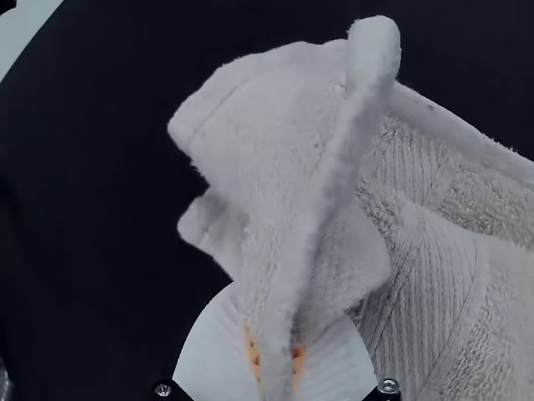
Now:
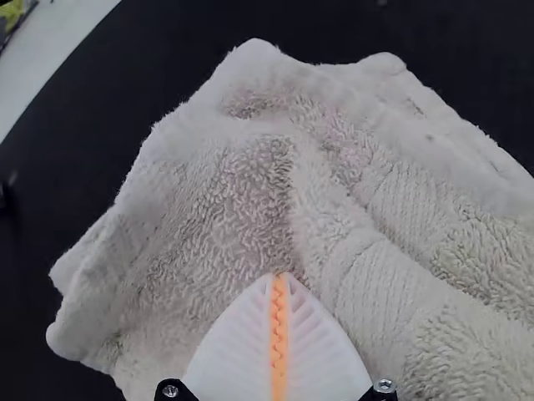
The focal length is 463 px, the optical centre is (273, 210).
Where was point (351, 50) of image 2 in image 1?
[309, 35]
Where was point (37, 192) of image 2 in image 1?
[29, 172]
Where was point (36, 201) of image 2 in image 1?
[29, 181]
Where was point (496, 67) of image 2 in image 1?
[423, 46]
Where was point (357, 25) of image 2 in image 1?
[311, 14]
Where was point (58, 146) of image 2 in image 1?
[42, 129]
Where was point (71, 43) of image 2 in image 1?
[28, 34]
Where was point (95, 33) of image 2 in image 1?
[54, 23]
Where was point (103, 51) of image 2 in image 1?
[67, 39]
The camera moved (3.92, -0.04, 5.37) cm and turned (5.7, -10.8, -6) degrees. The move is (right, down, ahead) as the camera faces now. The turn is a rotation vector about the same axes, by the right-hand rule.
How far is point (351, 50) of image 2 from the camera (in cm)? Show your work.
Same point in image 1: (309, 35)
Lens distortion: too large to triangulate
Depth by eye: about 17.4 cm
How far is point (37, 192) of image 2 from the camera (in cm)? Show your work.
Same point in image 1: (29, 172)
Lens distortion: too large to triangulate
Depth by eye: about 27.4 cm
